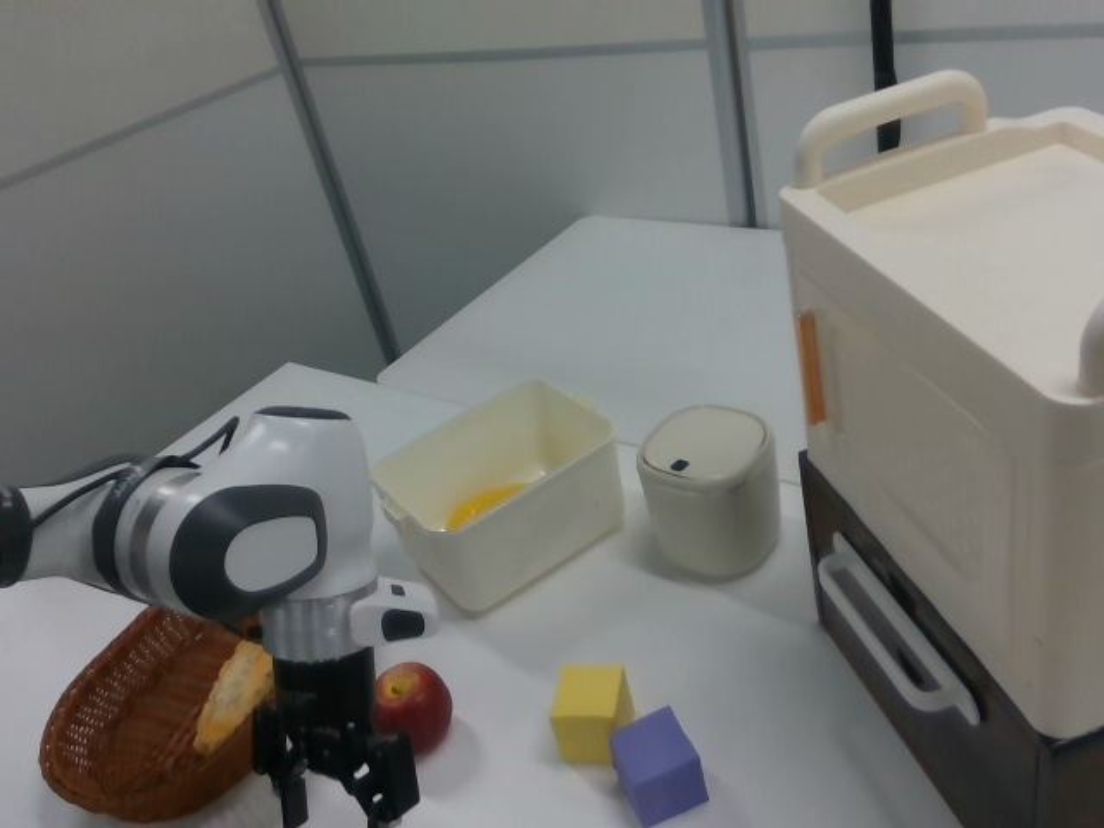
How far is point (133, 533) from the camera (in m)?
0.675
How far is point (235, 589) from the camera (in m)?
0.665
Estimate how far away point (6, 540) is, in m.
0.663
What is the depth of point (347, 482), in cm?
74.6
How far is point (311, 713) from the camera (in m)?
0.766
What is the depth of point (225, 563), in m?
0.657
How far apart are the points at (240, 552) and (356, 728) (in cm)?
19.4
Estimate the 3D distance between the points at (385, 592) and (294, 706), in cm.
10.5
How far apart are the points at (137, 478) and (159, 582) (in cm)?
8.5
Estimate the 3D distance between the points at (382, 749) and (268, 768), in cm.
13.5
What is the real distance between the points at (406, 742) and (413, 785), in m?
0.034
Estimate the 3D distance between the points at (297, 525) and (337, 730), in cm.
18.8
